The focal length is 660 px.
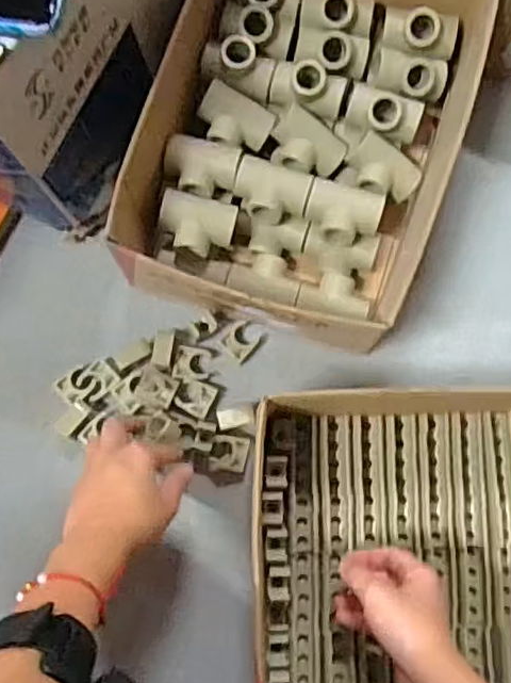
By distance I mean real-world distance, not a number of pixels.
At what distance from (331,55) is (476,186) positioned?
7.01 inches

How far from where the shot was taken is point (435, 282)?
0.60m

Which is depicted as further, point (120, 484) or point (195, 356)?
point (195, 356)

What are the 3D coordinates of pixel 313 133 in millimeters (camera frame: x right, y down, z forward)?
(49, -174, 567)

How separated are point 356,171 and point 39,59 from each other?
26.2 centimetres

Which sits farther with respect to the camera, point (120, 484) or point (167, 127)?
point (167, 127)

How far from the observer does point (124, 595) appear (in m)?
0.54

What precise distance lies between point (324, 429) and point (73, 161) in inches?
11.09

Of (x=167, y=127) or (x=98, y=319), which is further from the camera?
(x=98, y=319)

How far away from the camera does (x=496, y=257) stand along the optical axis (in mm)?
603

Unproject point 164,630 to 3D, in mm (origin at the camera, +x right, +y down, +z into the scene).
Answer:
(-76, 241, 544)

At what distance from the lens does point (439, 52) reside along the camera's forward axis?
21.80 inches

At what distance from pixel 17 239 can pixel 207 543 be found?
0.32 meters

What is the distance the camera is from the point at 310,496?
535 millimetres

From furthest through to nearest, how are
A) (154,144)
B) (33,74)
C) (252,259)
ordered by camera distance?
1. (252,259)
2. (154,144)
3. (33,74)

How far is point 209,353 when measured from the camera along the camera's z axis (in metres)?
0.57

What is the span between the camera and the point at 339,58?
1.795 ft

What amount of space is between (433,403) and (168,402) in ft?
0.71

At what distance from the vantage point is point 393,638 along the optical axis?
40.0cm

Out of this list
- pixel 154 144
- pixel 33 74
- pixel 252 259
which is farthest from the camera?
pixel 252 259

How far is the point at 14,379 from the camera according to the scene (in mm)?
588

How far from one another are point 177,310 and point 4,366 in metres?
0.16

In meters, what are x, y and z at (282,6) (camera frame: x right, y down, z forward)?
(0.023, -0.274, 0.562)
